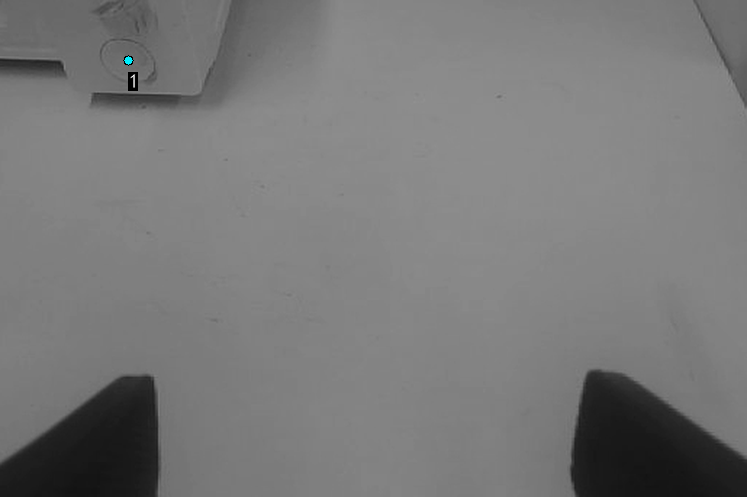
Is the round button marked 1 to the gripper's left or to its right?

left

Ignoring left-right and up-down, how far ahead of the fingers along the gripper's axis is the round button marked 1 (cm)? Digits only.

41.1

